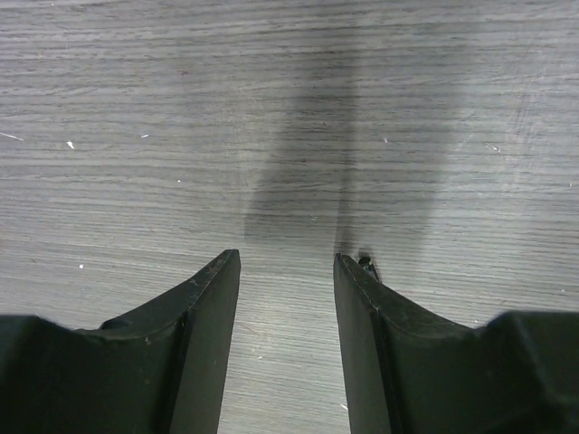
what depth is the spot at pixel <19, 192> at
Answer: The spot at pixel <19, 192> appears at a camera distance of 16.8 centimetres.
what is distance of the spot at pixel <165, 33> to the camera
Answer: The z-distance from the camera to the spot at pixel <165, 33> is 11.7 centimetres.
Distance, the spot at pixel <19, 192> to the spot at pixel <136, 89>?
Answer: A string stretched from the spot at pixel <19, 192> to the spot at pixel <136, 89> would measure 9.0 centimetres.
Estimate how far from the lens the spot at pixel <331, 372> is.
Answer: Along the camera's viewing axis, the spot at pixel <331, 372> is 19.7 centimetres out.
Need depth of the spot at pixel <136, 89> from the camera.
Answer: Along the camera's viewing axis, the spot at pixel <136, 89> is 12.9 centimetres out.
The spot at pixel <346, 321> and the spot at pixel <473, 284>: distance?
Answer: The spot at pixel <346, 321> and the spot at pixel <473, 284> sit about 6.7 centimetres from each other.
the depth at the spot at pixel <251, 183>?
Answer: From the lens, the spot at pixel <251, 183> is about 14.2 centimetres away.
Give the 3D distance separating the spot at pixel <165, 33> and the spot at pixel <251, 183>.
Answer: Measured point to point, the spot at pixel <165, 33> and the spot at pixel <251, 183> are 6.0 centimetres apart.
